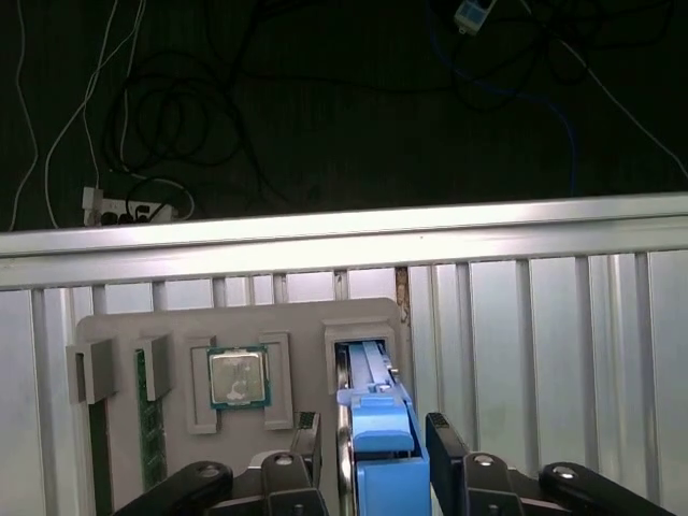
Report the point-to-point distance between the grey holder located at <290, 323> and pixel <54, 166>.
116.9 cm
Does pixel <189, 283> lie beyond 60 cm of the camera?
no
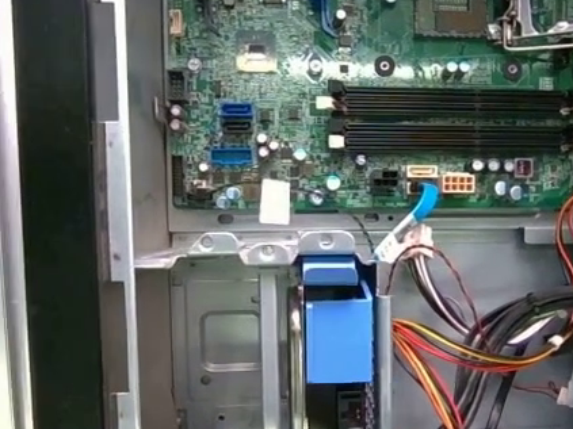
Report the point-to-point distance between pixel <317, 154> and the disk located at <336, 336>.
15.8 cm
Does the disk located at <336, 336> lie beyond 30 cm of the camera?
no
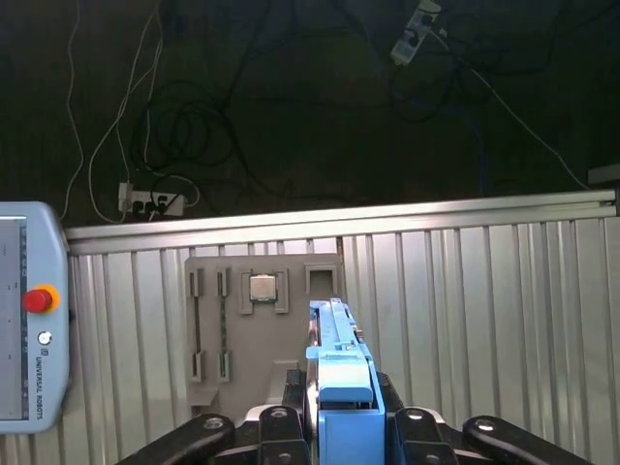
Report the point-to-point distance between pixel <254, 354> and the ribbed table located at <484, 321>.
31.4 cm
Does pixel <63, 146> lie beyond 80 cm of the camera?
yes
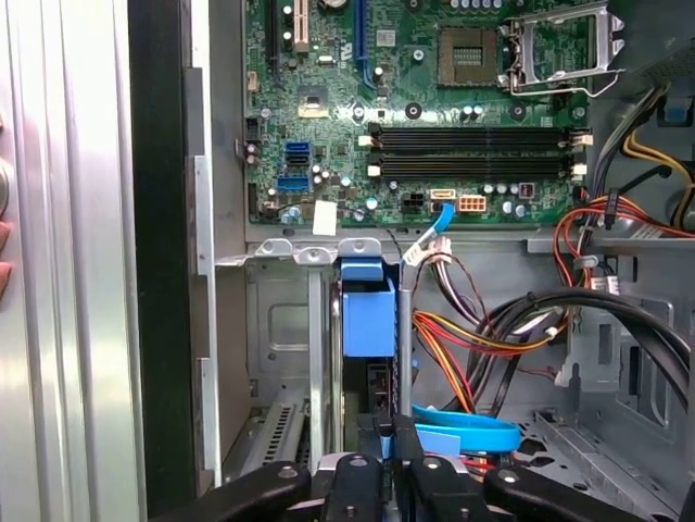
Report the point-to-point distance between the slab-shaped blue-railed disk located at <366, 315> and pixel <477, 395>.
13.3 cm
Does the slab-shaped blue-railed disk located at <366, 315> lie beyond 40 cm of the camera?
no
